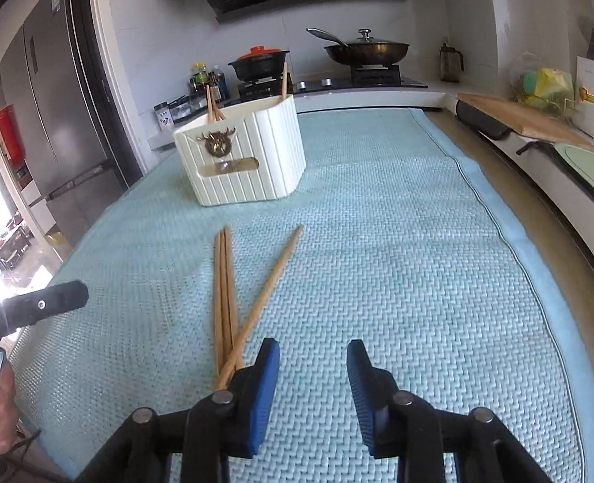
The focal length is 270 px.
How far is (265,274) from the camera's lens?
0.848 ft

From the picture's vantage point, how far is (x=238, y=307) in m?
0.23

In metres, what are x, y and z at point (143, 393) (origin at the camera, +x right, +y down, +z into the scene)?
(-0.131, 0.120, 0.173)

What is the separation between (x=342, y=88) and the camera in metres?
0.78

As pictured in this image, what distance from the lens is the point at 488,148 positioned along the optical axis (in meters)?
0.43

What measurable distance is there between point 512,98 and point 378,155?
0.68m

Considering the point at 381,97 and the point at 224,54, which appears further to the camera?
the point at 224,54

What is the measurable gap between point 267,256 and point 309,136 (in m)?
0.39

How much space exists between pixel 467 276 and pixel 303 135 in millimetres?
492

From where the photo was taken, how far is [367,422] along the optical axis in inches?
2.50

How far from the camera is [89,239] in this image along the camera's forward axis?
17.80 inches

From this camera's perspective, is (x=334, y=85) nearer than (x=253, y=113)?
No

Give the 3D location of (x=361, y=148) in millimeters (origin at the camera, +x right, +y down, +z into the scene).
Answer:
(116, -174, 474)

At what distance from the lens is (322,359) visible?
0.582ft

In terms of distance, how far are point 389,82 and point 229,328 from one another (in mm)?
968

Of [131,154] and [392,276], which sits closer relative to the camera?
[392,276]

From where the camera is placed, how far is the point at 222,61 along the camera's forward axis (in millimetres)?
1148
